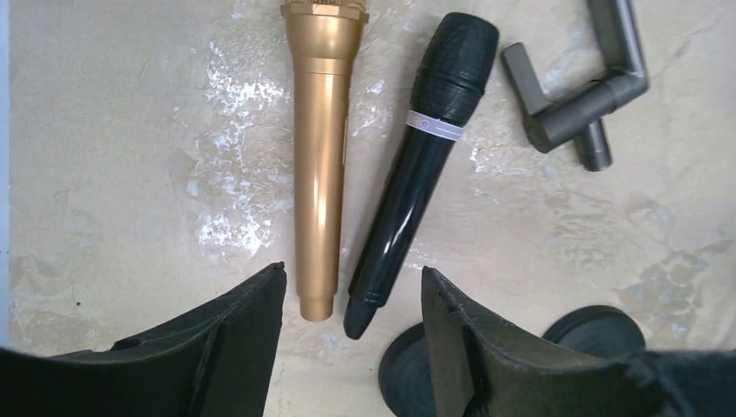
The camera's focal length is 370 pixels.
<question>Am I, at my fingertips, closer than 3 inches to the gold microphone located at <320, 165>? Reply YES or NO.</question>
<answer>NO</answer>
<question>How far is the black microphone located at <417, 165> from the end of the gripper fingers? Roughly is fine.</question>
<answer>4 inches</answer>
